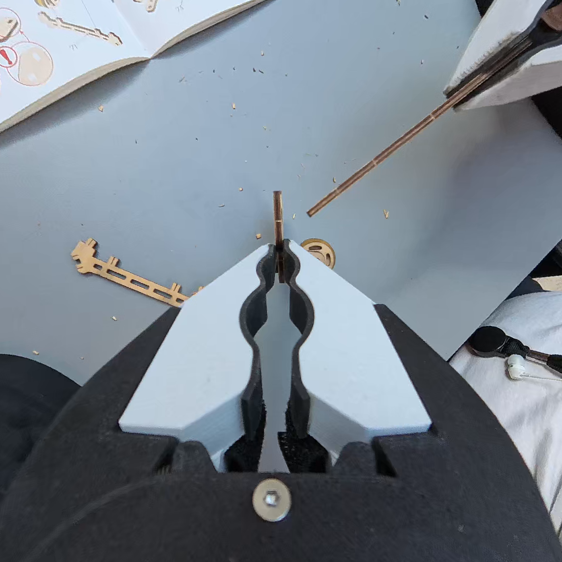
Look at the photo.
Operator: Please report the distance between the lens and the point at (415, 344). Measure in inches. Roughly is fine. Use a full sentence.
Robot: Looking through the camera, the point at (415, 344) is about 3 in away.
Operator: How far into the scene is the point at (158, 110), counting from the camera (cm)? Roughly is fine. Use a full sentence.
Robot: The z-distance from the camera to the point at (158, 110) is 19 cm.
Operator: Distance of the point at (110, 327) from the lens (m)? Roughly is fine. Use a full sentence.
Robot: The point at (110, 327) has a depth from the camera of 0.18 m.
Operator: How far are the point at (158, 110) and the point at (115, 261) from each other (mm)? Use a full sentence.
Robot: As the crow flies, the point at (158, 110) to the point at (115, 261) is 91 mm.
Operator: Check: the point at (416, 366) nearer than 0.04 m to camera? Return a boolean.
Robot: false
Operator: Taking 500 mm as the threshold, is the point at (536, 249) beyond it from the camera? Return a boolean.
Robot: false
